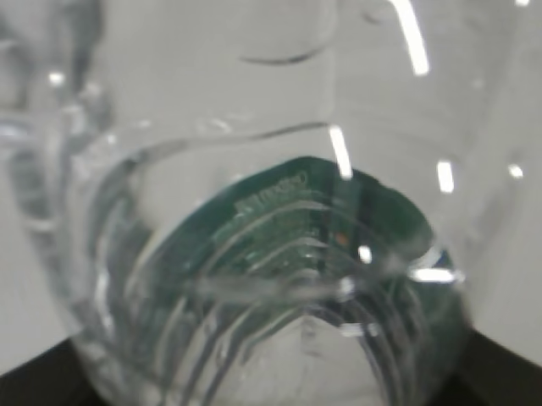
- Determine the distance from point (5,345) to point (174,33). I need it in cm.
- 26.9 cm
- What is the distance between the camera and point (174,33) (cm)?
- Around 31.7 cm.
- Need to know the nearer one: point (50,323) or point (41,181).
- Point (41,181), I think.
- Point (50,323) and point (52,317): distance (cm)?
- ~0.5 cm
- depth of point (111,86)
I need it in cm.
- About 31.5 cm.
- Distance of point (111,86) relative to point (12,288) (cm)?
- Straight line: 16.7 cm.
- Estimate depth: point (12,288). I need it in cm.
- I'd estimate 31.0 cm.
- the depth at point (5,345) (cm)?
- I'd say 31.6 cm.
